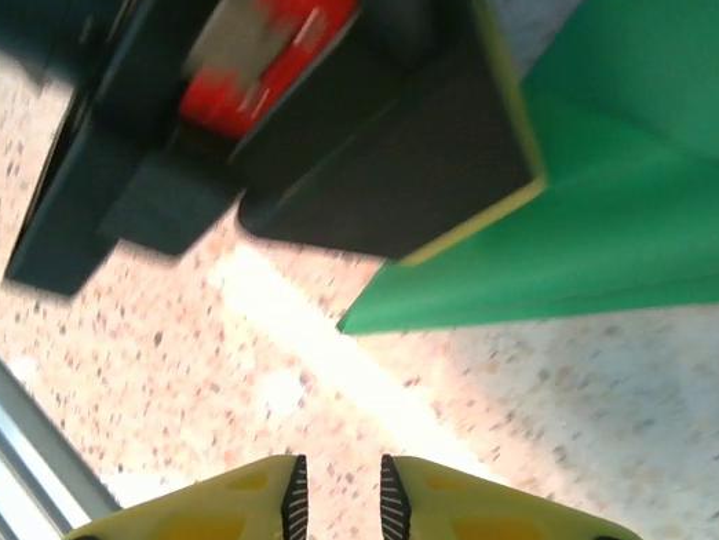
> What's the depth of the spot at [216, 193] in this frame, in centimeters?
about 6 cm
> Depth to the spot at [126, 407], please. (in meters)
about 0.20 m
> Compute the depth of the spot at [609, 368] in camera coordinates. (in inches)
about 5 in
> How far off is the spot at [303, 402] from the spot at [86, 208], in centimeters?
about 12 cm
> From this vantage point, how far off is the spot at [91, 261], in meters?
about 0.07 m
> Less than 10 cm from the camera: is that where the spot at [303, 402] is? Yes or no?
no
